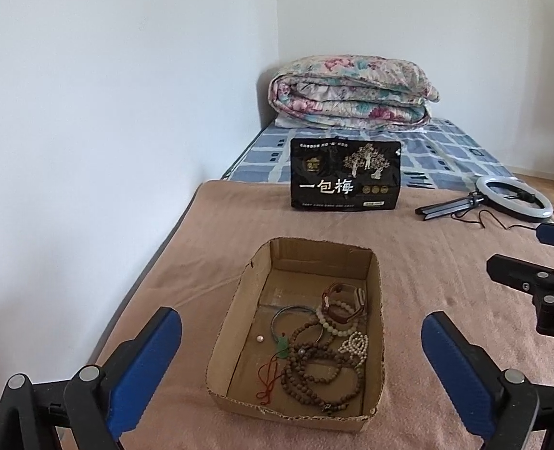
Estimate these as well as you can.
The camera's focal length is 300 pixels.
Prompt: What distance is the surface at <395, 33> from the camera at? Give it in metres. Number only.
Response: 1.314

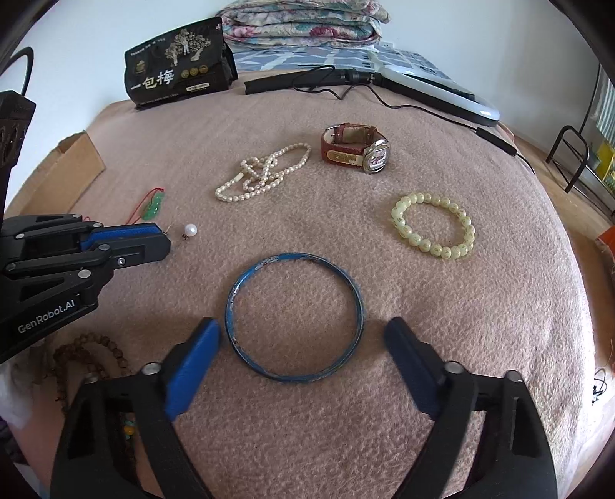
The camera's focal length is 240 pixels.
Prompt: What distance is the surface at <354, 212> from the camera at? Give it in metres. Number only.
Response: 0.151

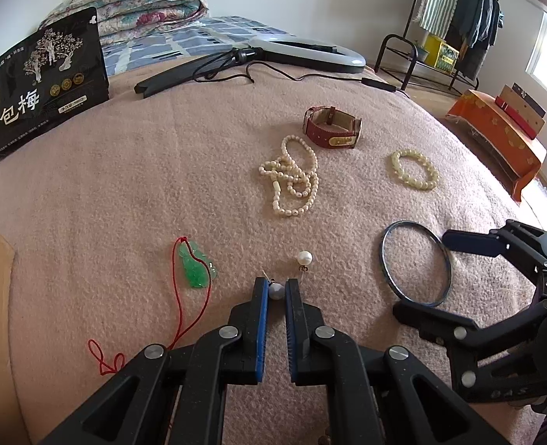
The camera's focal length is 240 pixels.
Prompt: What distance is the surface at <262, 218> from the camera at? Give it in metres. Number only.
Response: 0.154

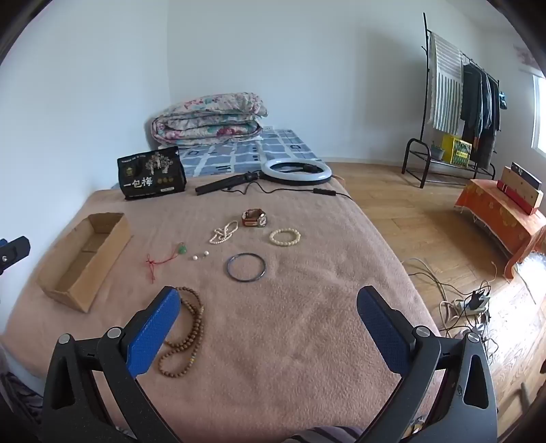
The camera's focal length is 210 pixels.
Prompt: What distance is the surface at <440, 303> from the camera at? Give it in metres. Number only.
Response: 0.578

